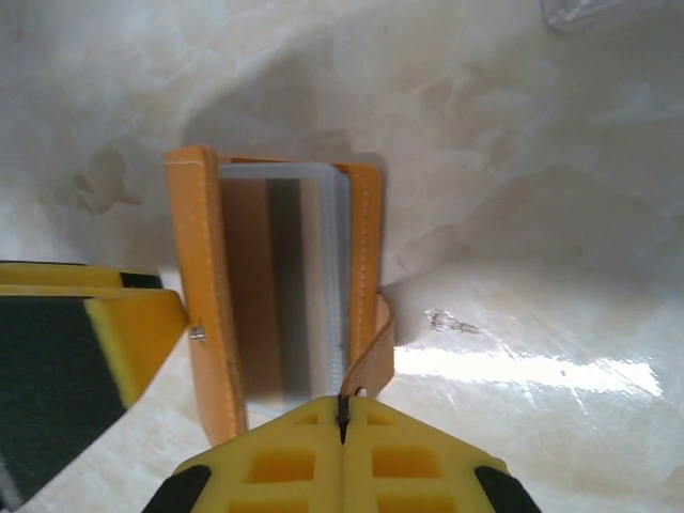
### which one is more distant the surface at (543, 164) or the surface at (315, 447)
The surface at (543, 164)

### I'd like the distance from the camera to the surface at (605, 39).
About 3.8 in

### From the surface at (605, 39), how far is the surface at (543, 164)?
About 1.2 in

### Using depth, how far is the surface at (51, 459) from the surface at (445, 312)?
About 4.7 in

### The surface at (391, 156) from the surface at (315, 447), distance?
About 3.4 in

